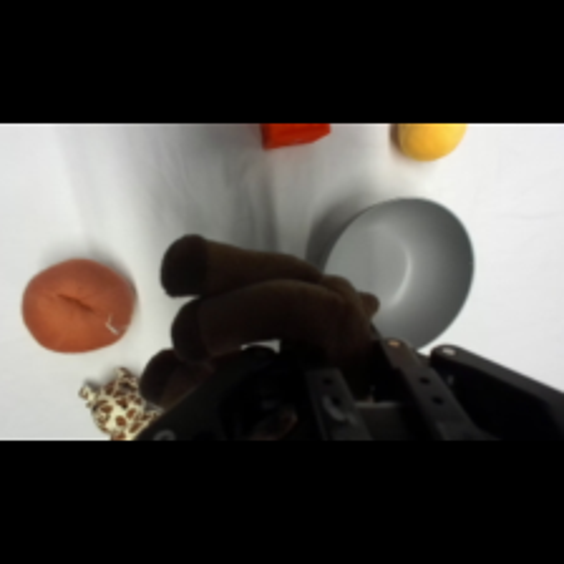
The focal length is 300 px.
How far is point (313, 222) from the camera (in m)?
0.35
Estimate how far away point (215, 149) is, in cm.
31.4
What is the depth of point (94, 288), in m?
0.29
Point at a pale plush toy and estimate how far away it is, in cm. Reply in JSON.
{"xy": [119, 409], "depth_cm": 34.6}
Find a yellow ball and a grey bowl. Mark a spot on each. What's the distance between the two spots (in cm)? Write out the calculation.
Yellow ball: pixel (419, 142), depth ≈ 30.7 cm
Grey bowl: pixel (414, 255), depth ≈ 37.7 cm
Gap across the image ≈ 11.1 cm
Depth gap = 37.7 − 30.7 = 7.0 cm
Total distance = √(gap across the image² + depth gap²) = √(11.1² + 7.0²) = 13.1 cm
